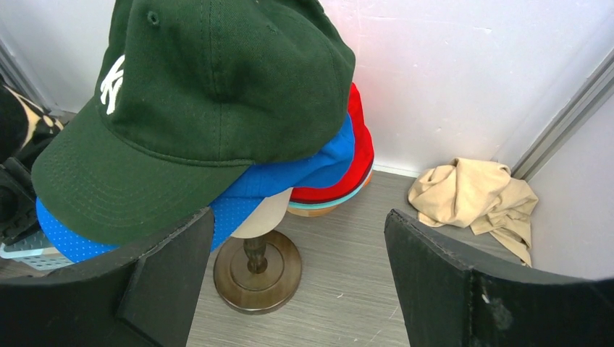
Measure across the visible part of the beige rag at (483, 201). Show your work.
Real size ≈ 23.5 cm
Edges: (419, 176), (529, 220)
Size in the image = √((529 - 419)² + (220 - 176)²) = 118 px
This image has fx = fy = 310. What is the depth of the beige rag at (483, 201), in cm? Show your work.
Distance from the camera = focal length · real size / size in the image = 310 · 23.5 / 118 = 61.7 cm
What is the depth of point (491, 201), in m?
0.593
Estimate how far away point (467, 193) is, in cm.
59.7
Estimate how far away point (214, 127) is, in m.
0.194
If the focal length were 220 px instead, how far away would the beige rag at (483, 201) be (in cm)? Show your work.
Distance from the camera = focal length · real size / size in the image = 220 · 23.5 / 118 = 43.8 cm
